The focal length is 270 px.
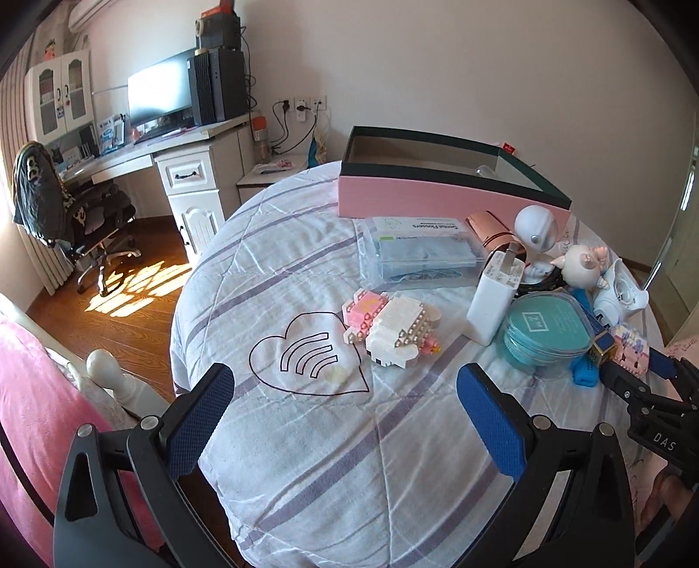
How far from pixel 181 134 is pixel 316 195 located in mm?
1022

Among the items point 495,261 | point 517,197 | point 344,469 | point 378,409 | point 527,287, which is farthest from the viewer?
point 517,197

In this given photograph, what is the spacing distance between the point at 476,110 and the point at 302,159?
99.8cm

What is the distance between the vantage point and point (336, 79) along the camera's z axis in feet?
3.521

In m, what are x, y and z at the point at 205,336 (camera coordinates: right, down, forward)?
(-0.092, 0.032, 0.161)

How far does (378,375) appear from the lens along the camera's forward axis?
5.56 inches

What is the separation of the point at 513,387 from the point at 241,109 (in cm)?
146.8

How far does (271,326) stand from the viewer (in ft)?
0.545

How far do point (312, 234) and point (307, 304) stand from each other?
0.285ft

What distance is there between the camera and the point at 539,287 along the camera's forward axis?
182mm

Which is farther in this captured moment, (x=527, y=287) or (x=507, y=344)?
(x=527, y=287)

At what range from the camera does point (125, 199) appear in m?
1.200

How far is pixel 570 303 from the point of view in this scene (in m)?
0.143

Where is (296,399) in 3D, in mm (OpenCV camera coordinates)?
(-24, 58, 131)

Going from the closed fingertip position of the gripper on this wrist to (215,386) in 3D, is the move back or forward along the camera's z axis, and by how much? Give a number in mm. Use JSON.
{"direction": "back", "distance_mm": 43}

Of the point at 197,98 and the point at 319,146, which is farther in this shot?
the point at 319,146

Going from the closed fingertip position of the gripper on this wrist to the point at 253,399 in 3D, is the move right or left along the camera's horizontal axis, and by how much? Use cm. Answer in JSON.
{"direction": "left", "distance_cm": 4.8}

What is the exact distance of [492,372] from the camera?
0.140 meters

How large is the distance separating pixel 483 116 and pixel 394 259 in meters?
1.482

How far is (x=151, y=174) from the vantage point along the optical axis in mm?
1477

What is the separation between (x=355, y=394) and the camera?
0.133 metres

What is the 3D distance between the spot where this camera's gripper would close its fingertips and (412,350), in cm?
3.6

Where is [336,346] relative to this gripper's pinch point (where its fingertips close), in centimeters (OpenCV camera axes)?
(-0.4, 0.0, 2.5)

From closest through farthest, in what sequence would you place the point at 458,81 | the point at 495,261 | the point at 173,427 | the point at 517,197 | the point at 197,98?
the point at 173,427 < the point at 495,261 < the point at 517,197 < the point at 197,98 < the point at 458,81

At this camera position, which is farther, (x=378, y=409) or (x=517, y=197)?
(x=517, y=197)

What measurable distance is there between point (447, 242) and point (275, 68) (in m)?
1.453

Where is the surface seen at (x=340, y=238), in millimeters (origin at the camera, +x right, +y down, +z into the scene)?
(-3, -44, 241)
